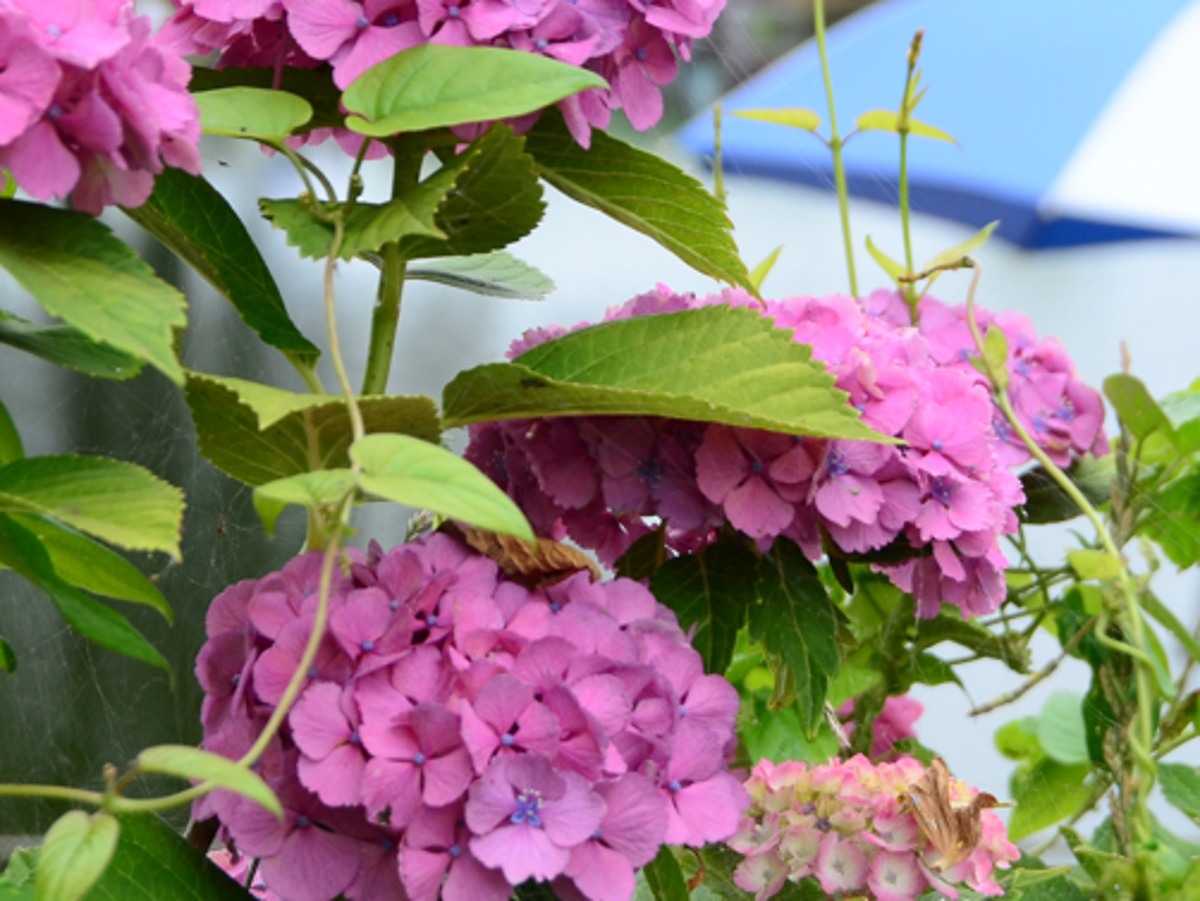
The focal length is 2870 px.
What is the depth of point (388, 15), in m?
0.97
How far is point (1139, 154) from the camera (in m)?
3.45
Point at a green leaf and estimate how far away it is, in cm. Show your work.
Pixel: (668, 378)
Opposite edges: (452, 378), (835, 383)
Size in pixels = √((835 - 452)² + (383 - 378)²) = 383 px
Real size ≈ 12.6 cm
Distance = focal length × real size / size in pixels = 2870 × 12.6 / 383 = 94.4 cm
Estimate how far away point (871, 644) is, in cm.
114.3
